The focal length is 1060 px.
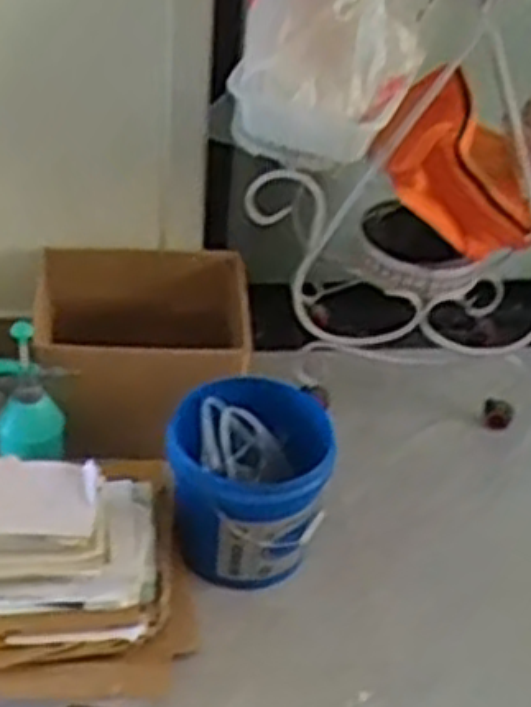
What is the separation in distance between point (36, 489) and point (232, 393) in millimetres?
381

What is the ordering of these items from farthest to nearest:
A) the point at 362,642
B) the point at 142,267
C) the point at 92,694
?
1. the point at 142,267
2. the point at 362,642
3. the point at 92,694

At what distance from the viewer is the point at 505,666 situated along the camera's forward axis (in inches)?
80.92

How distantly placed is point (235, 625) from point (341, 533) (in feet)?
0.95

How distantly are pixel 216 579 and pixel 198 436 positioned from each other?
0.24 metres

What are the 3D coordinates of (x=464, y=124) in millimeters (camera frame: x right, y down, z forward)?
(327, -369, 1817)

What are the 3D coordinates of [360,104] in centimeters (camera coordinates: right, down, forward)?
(14.3, -36.6, 166.5)

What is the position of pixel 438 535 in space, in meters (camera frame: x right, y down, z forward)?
(0.335, 0.352, 2.020)

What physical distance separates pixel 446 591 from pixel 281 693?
0.56 meters

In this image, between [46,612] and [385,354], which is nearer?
[46,612]

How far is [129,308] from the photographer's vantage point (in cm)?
199.9

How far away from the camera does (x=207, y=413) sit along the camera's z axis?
1720 mm

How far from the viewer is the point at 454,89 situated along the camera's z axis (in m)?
1.86

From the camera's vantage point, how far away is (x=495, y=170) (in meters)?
1.85

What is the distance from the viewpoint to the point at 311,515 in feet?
5.55

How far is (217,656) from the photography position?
5.143 feet

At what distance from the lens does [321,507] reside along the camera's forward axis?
1763 mm

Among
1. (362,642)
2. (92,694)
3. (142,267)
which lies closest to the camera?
(92,694)

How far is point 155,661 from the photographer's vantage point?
151.8 centimetres

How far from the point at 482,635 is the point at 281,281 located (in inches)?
31.64

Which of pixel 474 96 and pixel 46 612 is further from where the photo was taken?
pixel 474 96

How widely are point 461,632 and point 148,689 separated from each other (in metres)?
0.78

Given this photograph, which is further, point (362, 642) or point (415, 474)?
point (415, 474)
